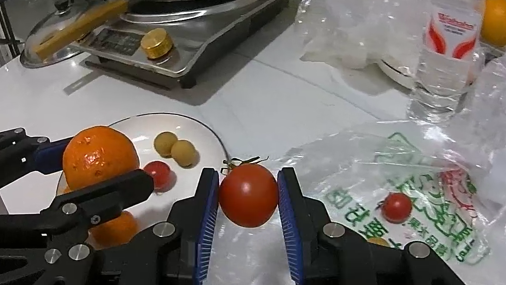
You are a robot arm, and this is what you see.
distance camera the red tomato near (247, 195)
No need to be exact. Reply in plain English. 109 mm or so.
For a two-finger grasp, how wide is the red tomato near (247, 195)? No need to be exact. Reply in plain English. Something like 26 mm.
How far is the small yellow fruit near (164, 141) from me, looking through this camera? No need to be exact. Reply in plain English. Roughly 283 mm.
